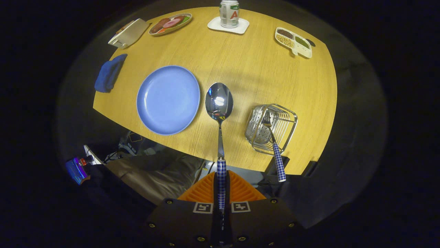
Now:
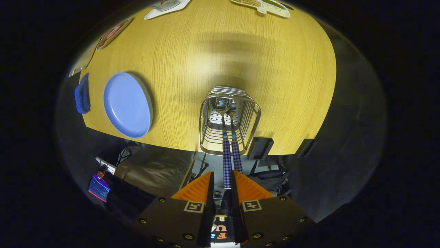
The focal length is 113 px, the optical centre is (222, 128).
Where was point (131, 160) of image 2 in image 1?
[133, 162]
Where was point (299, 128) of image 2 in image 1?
[307, 150]
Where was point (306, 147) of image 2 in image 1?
[311, 168]
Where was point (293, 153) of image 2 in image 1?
[300, 173]
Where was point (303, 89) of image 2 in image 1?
[312, 117]
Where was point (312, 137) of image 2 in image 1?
[316, 159]
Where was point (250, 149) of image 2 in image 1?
[268, 166]
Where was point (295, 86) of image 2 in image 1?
[307, 115]
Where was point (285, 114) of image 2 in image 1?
[299, 136]
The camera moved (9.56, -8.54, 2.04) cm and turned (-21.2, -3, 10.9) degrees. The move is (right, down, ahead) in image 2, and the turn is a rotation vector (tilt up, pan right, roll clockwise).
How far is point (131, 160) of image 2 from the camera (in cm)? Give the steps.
Same point in image 1: (133, 162)
Lens distortion: too large to triangulate
Depth by eye ≈ 35.7 cm
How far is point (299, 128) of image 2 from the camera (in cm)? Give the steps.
Same point in image 1: (307, 150)
Lens distortion: too large to triangulate
Depth by eye ≈ 26.7 cm
